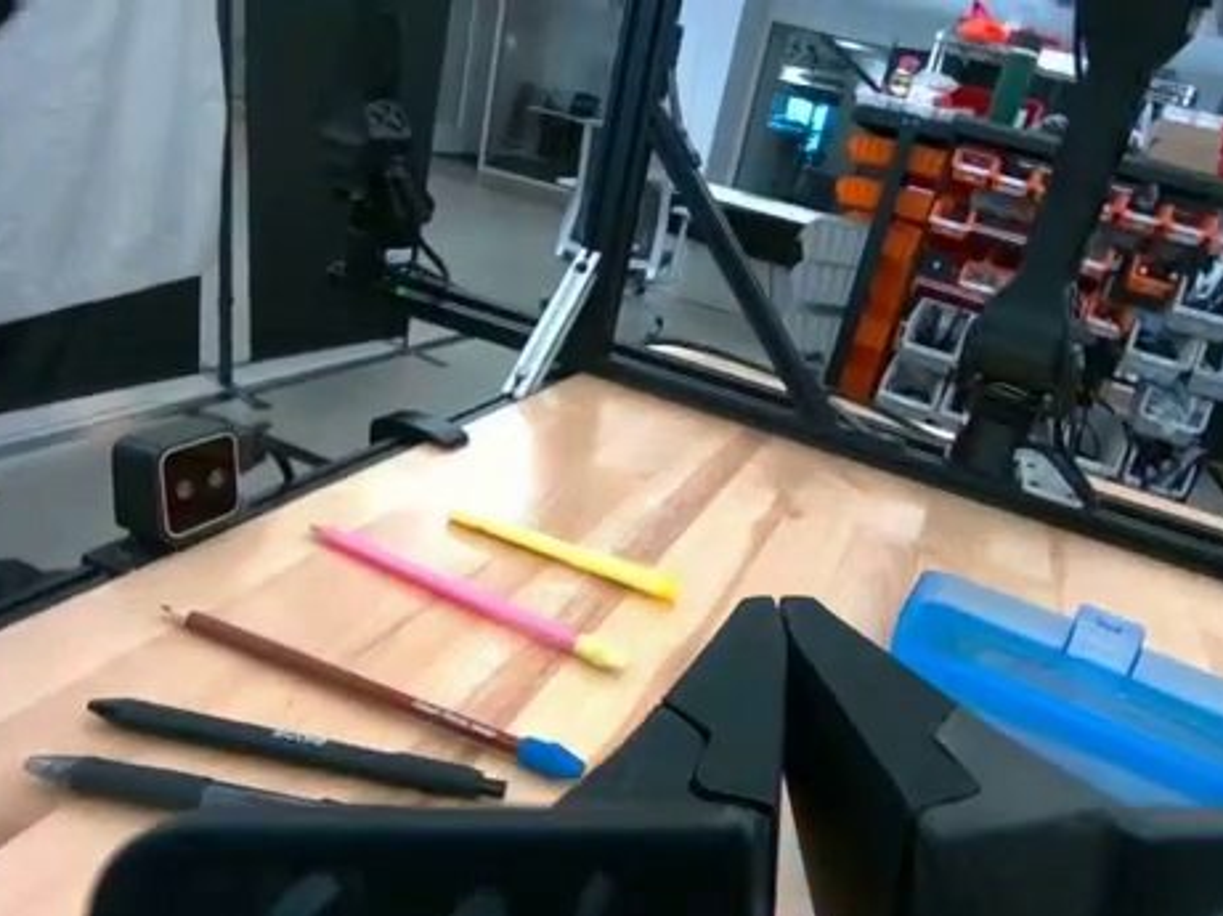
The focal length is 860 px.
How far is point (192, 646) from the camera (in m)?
0.340
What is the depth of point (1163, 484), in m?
2.045
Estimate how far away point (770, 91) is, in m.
4.418
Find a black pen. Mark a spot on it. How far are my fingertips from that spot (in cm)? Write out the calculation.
Where the fingertips would meet: at (773, 629), depth ≈ 10.9 cm
Black pen: at (441, 779), depth ≈ 29.5 cm
Ahead = object depth − fingertip depth = 29.5 − 10.9 = 18.6 cm
Right of the fingertips ≈ -9.6 cm
Down from the fingertips ≈ 8.4 cm
Distance = √(ahead² + right² + down²) = √(18.6² + (-9.6)² + 8.4²) = 22.6 cm
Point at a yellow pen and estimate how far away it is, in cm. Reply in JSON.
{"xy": [653, 582], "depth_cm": 45.2}
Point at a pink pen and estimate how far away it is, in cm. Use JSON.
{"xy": [354, 545], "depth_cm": 42.4}
